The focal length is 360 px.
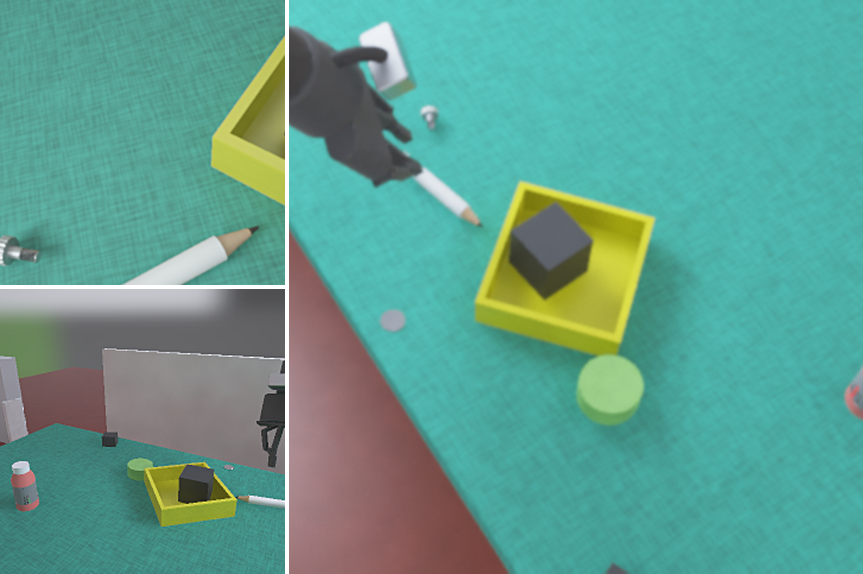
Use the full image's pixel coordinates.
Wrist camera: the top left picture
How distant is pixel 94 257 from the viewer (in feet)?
0.747

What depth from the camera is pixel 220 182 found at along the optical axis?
24.2 cm

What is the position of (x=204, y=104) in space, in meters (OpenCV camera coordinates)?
(0.046, -0.028, 0.277)

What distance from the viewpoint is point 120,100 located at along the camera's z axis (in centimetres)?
29.1

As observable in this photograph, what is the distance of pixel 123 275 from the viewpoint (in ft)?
0.717

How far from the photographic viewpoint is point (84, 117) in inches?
11.33

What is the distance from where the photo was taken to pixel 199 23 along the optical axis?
0.321 m

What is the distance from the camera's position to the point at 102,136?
276 millimetres

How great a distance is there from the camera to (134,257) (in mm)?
224

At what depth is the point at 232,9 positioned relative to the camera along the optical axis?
324mm

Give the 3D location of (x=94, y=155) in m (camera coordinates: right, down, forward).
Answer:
(-0.036, 0.010, 0.268)
